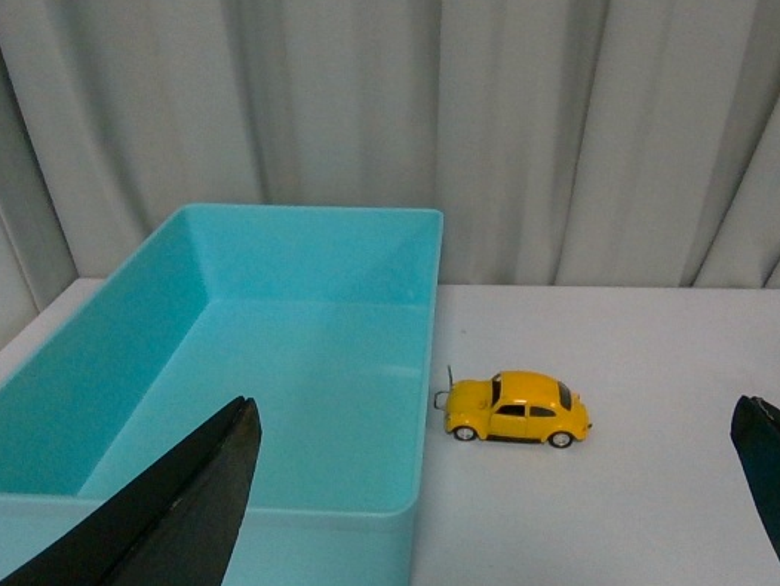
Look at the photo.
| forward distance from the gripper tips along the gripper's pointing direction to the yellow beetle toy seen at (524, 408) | 23.9 centimetres |
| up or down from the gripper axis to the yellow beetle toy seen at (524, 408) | down |
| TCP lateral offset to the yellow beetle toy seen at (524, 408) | 5.5 centimetres right |
